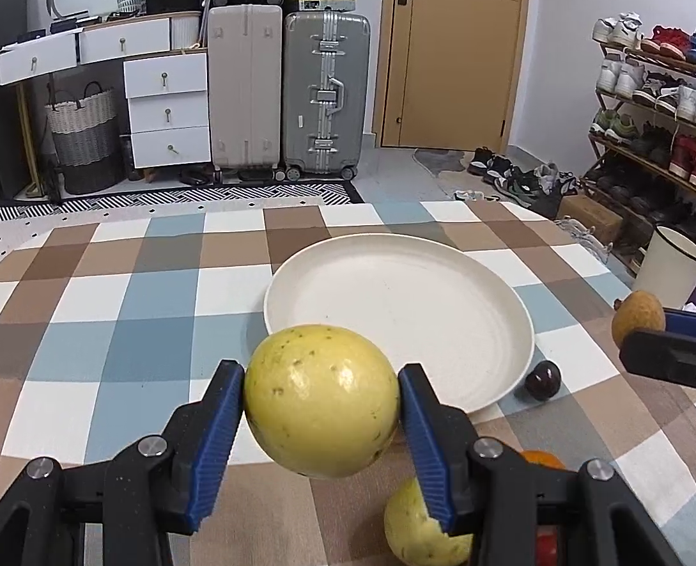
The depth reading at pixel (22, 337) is 0.24m.
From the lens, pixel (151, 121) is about 1.39m away.
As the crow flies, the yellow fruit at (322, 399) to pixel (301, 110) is 1.62m.
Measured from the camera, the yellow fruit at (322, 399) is 0.10m away.
